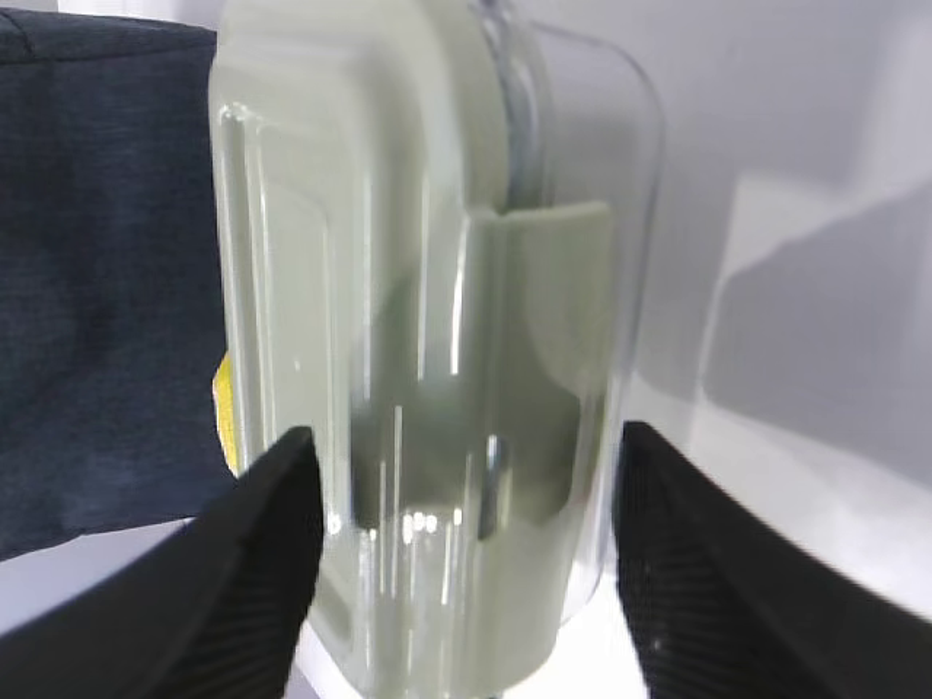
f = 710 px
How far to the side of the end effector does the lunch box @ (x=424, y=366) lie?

left 0.5 cm

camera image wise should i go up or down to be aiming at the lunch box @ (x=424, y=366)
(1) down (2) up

2

